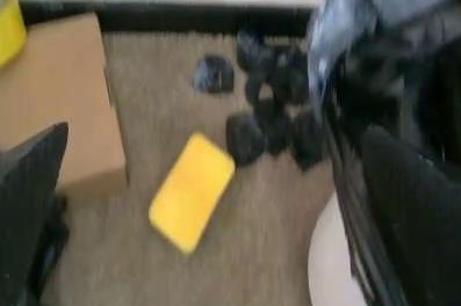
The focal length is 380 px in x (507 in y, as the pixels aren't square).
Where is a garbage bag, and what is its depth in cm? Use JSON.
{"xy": [434, 42], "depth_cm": 25.8}
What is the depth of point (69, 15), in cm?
57.2
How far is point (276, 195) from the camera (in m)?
0.525
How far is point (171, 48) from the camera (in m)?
0.601
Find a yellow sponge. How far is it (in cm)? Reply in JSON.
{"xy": [187, 198], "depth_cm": 49.3}
